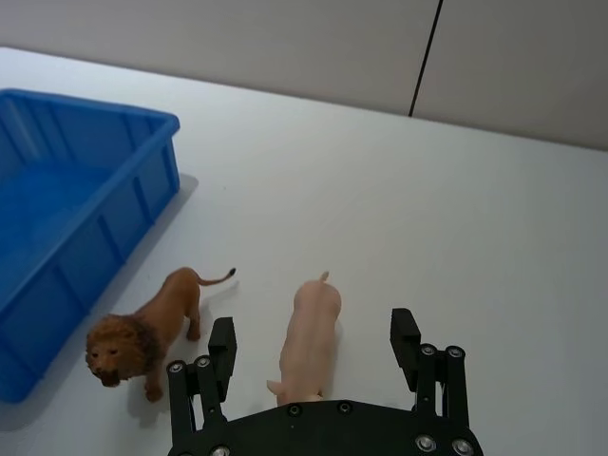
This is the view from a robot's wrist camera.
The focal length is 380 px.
Operator: Can the camera see the white table right now?
Robot: yes
Operator: Estimate the camera's range to the reddish-brown doll. Report lengths in centimeters. No need to be exact.
Robot: 19 cm
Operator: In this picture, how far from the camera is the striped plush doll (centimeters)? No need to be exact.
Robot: The camera can't see the striped plush doll from here.
Operator: Give me the range from the camera to the pale pink doll. Report lengths in centimeters. No need to be exact.
Robot: 21 cm
